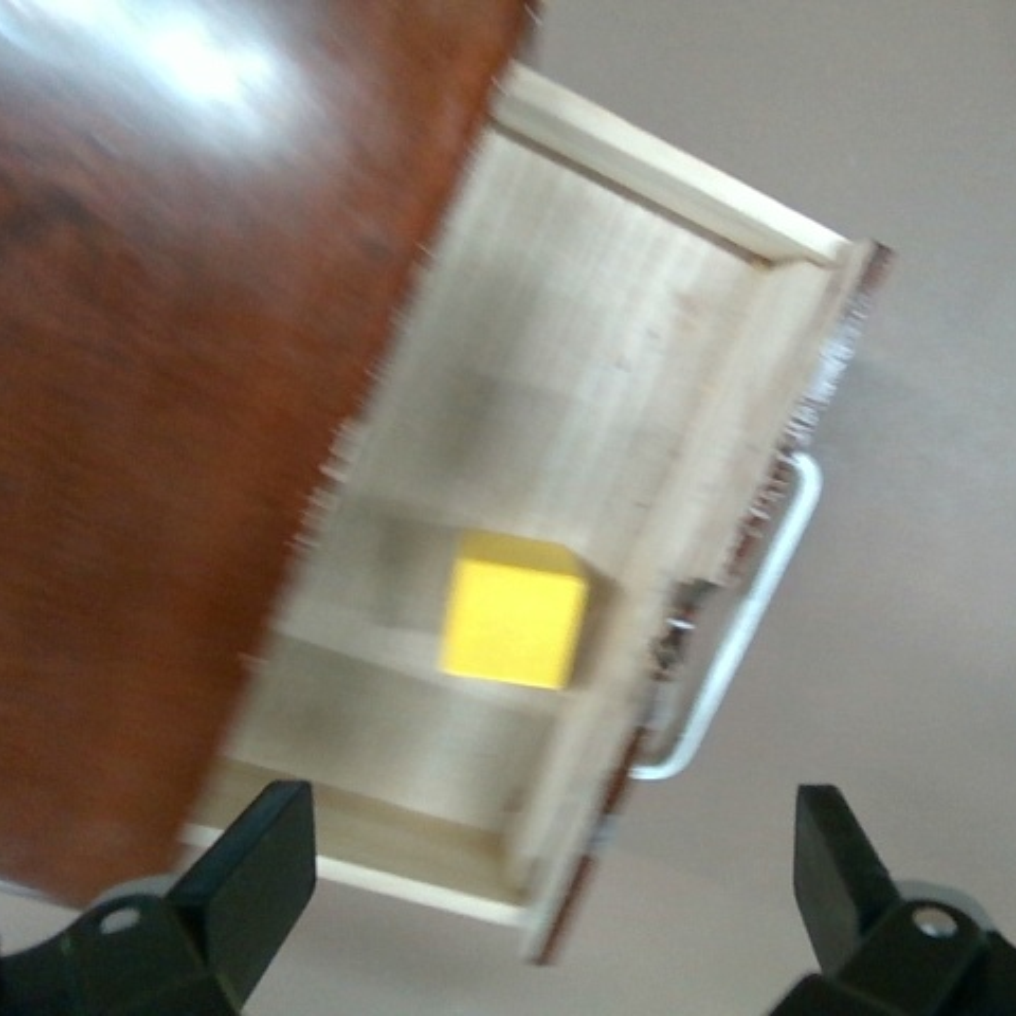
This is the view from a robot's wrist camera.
Is the yellow block at <517, 597> less broad than 100 millimeters? True or false?
true

Please state how far the yellow block at <517, 597> has to travel left/right, up/down and forward/back, in directions relative to the camera, to get to the handle at <672, 763>.
65 millimeters right, 79 millimeters down and 46 millimeters forward

